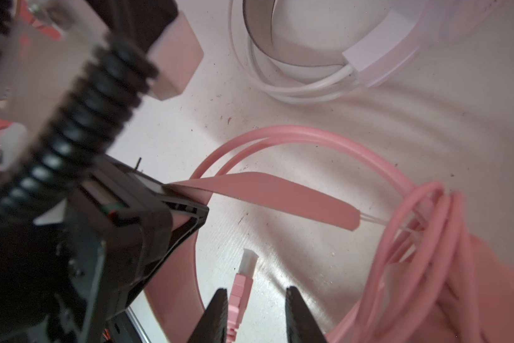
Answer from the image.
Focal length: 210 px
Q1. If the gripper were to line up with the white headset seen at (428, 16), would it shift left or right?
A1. Right

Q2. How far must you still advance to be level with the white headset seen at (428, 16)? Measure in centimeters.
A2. 8.1 centimeters

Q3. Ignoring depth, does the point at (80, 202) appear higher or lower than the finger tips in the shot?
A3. Higher

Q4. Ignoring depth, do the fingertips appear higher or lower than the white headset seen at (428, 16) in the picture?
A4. Lower

